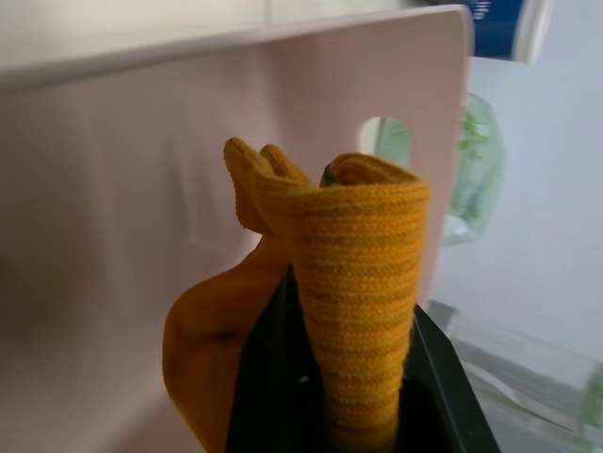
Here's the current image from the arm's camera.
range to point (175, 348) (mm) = 103
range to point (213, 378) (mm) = 91
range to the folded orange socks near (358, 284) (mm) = 53
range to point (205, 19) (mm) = 152
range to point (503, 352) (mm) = 296
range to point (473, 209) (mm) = 393
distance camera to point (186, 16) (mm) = 145
